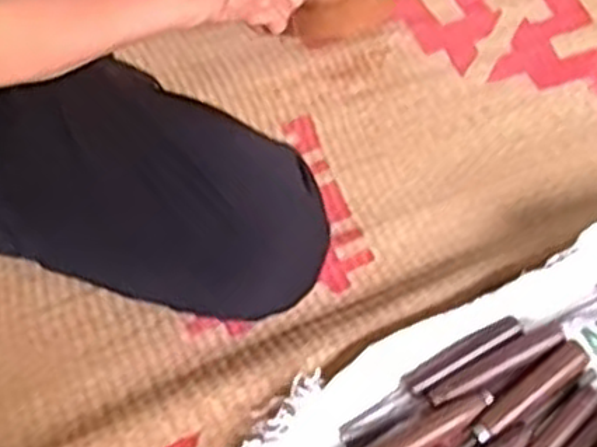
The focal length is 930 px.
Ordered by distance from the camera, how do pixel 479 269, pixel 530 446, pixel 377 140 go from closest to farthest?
pixel 530 446 → pixel 479 269 → pixel 377 140

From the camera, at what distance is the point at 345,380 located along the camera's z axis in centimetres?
71.8

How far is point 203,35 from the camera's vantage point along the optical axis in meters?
0.985

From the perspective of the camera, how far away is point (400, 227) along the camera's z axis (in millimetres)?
819

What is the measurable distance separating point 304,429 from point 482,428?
134 millimetres

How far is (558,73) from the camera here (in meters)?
0.915

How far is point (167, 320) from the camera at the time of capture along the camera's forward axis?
0.781 meters

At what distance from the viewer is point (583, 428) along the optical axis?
68.3 cm

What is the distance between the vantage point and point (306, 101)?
3.024 ft

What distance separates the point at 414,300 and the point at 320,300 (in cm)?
8.1

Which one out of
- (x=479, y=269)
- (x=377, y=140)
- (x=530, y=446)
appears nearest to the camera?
(x=530, y=446)

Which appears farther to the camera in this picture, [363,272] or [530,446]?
[363,272]

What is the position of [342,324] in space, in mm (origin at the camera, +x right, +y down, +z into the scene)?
(36, 81, 753)

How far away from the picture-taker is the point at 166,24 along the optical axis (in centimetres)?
80.3

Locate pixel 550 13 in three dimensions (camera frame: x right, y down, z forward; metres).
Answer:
(0.270, -0.227, 0.964)

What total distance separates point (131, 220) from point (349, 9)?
1.091 feet

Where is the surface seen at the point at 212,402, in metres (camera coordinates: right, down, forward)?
(-0.064, 0.136, 0.728)

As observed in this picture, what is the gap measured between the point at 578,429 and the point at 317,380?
0.199 meters

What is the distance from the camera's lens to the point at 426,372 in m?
0.727

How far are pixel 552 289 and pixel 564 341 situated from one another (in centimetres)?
4.4

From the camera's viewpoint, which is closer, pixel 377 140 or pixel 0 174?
pixel 0 174

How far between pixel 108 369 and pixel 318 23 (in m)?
0.397

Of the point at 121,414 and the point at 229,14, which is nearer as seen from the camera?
the point at 121,414
